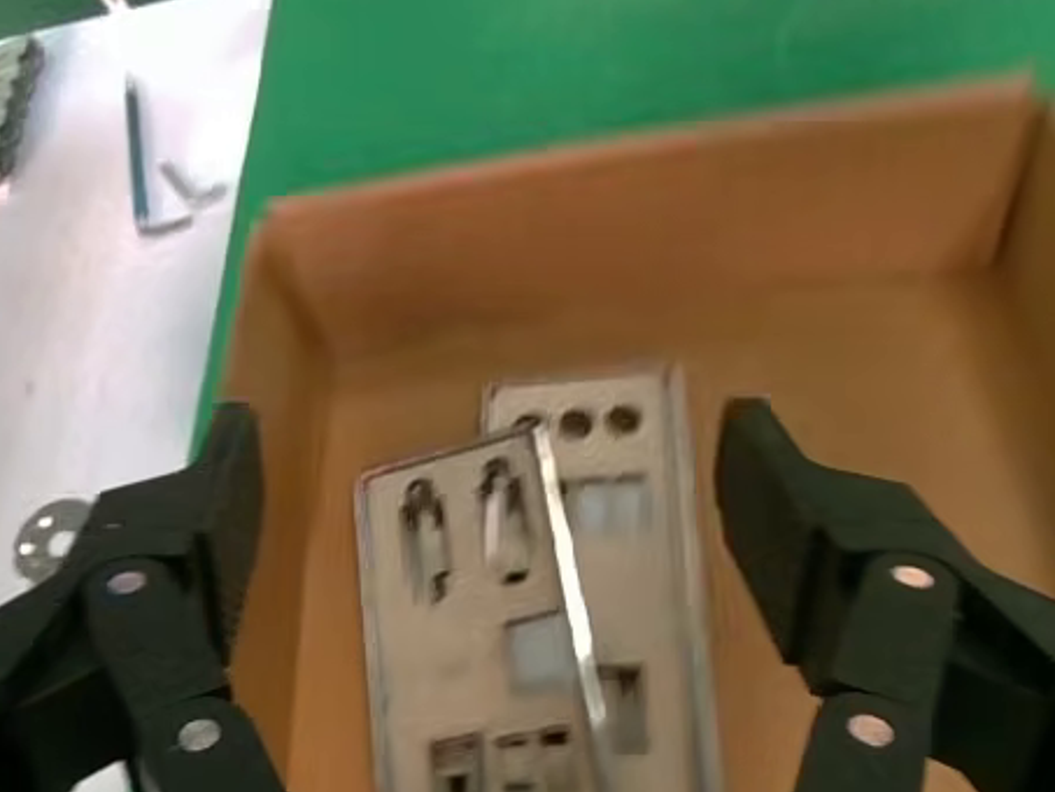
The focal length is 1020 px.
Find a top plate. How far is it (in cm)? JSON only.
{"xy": [490, 639], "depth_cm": 21.5}
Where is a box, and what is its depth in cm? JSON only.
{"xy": [737, 220], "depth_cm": 23.5}
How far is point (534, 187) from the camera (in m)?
0.232
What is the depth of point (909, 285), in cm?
24.5
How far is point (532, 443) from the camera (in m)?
0.234
